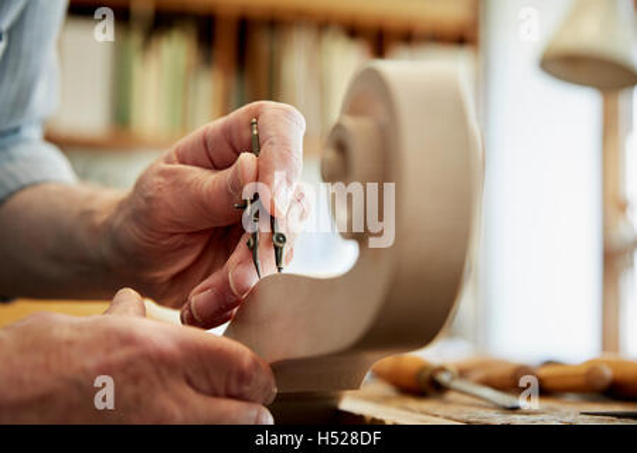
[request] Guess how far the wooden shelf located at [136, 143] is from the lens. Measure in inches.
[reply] 107.1 inches
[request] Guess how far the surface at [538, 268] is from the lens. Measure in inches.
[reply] 112.2 inches
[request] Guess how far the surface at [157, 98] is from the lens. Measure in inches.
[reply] 106.9 inches
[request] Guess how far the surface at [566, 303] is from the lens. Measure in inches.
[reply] 105.3 inches
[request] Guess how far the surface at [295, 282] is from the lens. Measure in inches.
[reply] 31.2 inches
